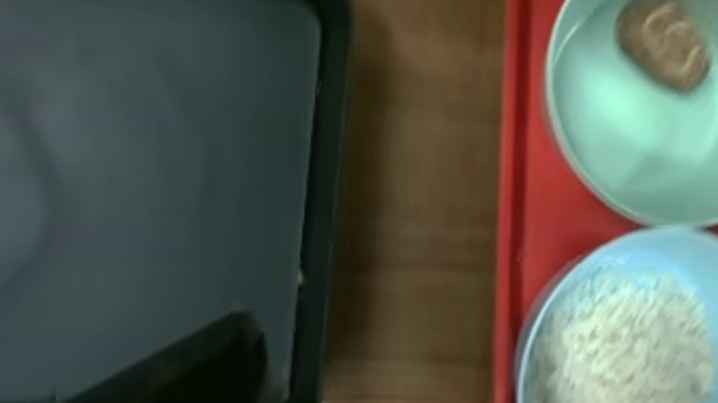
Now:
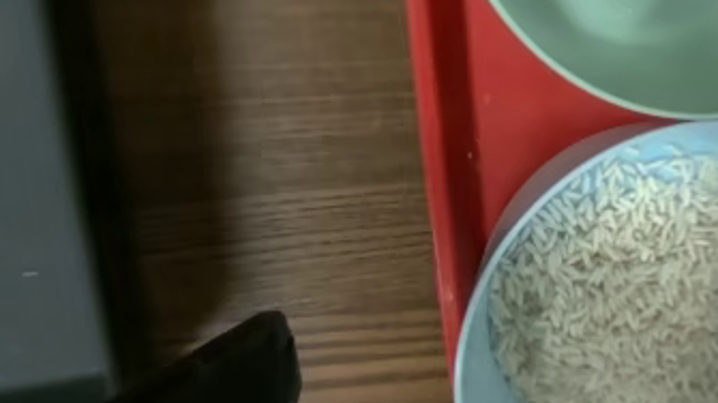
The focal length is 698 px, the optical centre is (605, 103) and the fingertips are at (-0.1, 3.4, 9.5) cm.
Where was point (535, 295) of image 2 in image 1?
[552, 357]
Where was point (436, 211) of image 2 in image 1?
[500, 293]
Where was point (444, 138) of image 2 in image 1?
[512, 241]
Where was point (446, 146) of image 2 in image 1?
[512, 247]
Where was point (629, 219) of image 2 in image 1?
[615, 308]
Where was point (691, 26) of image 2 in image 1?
[658, 185]
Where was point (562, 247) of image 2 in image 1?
[572, 324]
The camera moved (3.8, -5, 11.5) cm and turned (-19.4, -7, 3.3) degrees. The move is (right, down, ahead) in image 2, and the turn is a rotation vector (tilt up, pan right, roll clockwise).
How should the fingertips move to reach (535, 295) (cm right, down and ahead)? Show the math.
Match in image 1: (552, 357)
Lens distortion: small
With the camera's turn undone = (552, 357) rotated by (19.4, 7, -3.3) degrees = (646, 110)
Disparity in y = 110 - 295 = -185 px
Pixels from centre = 110 - 103 = 7 px
Depth = (focal length * move down - pixels from centre * move ahead) / disparity = (698 * (-5) - 7 * 11.5) / (-185) = (-3490 - 80.5) / (-185) = -3570.5 / (-185) = 19.3 cm
Right of the camera = (x - centre x) * depth / focal length = (535 - 605) * 19.3 / 698 = -1.9 cm
Down from the camera = (y - centre y) * depth / focal length = (295 - 103) * 19.3 / 698 = 5.3 cm
Offset = (right, down, depth) - fingertips = (-1.9, 5.3, 19.3) - (-0.1, 3.4, 9.5) = (-1.8, 1.9, 9.8) cm
Between the fingers? no
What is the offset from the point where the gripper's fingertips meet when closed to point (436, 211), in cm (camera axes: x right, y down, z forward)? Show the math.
Match in image 1: (500, 293)
Lens distortion: small
With the camera's turn undone = (500, 293) rotated by (19.4, 7, -3.3) degrees = (593, 54)
Disparity in x = 593 - 436 = 157 px
Pixels from centre = 593 - 605 = -12 px
Depth = (focal length * move right - pixels from centre * move ahead) / disparity = (698 * 3.8 - (-12) * 11.5) / 157 = (2652.4 - (-138)) / 157 = 2790.4 / 157 = 17.8 cm
Right of the camera = (x - centre x) * depth / focal length = (436 - 605) * 17.8 / 698 = -4.3 cm
Down from the camera = (y - centre y) * depth / focal length = (211 - 103) * 17.8 / 698 = 2.8 cm
Offset = (right, down, depth) - fingertips = (-4.3, 2.8, 17.8) - (-0.1, 3.4, 9.5) = (-4.2, -0.6, 8.3) cm
Between the fingers? no
